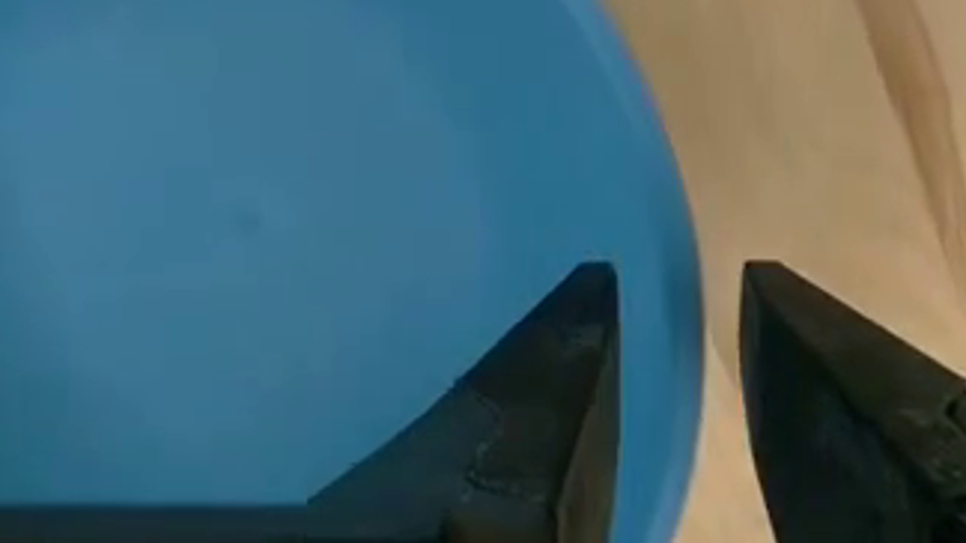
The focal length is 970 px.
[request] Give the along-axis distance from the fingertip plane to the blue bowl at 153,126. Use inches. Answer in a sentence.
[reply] The along-axis distance from the fingertips to the blue bowl at 153,126 works out to 2 in.
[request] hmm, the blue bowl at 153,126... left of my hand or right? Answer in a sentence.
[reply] For alignment with the blue bowl at 153,126, the direction of travel is left.
